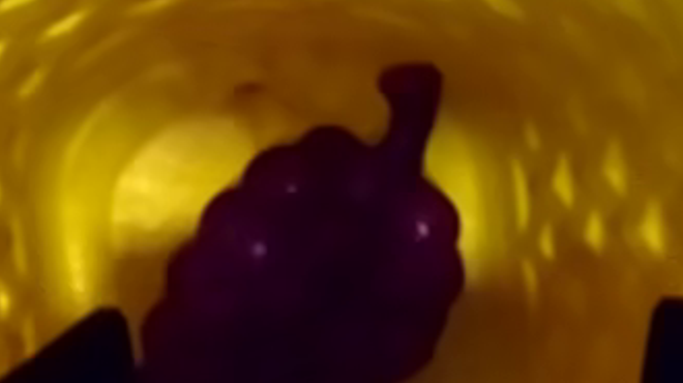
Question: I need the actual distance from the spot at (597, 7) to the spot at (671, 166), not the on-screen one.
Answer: A string stretched from the spot at (597, 7) to the spot at (671, 166) would measure 37 millimetres.

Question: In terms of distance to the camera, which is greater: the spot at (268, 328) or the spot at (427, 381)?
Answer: When the spot at (268, 328) and the spot at (427, 381) are compared by camera distance, the farther is the spot at (427, 381).

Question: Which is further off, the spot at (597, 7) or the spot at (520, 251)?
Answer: Comparing the spot at (597, 7) with the spot at (520, 251), the object at greater depth is the spot at (520, 251).

